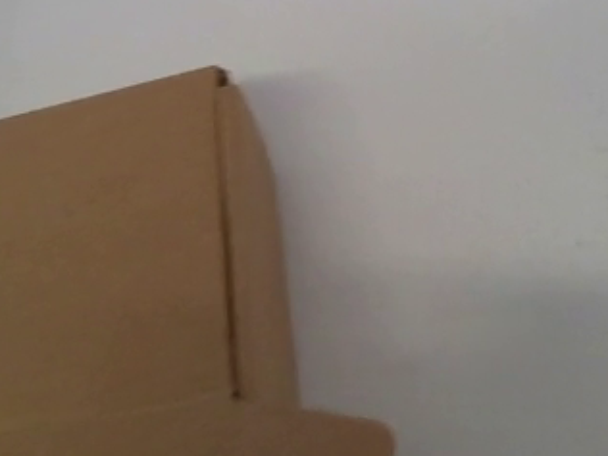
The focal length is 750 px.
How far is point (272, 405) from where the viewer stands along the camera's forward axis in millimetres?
185

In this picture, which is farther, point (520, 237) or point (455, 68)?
point (455, 68)

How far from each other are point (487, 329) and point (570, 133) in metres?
0.070

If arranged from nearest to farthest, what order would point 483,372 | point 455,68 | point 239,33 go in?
point 483,372, point 455,68, point 239,33

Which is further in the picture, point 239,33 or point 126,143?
point 239,33

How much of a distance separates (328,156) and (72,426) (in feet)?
0.386

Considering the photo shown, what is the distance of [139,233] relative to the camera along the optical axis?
0.655 ft

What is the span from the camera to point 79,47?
0.985 ft

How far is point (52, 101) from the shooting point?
0.288m

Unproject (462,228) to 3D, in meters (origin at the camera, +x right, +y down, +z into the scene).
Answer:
(0.047, 0.000, 0.224)

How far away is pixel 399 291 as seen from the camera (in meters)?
0.218

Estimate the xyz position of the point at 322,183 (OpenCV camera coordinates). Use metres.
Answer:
(0.006, -0.014, 0.242)

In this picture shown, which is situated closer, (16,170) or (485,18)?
(16,170)

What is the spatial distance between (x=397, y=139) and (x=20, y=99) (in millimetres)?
150

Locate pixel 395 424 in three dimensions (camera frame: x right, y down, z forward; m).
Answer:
(0.024, 0.052, 0.199)

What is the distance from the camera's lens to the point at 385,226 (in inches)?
9.04

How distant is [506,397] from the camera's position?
0.196 meters

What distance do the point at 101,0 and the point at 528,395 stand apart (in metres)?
0.230

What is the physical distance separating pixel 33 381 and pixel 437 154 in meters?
0.136

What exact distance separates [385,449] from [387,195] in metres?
0.079

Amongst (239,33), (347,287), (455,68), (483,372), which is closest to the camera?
(483,372)

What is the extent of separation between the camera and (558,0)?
260mm

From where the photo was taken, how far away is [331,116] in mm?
255
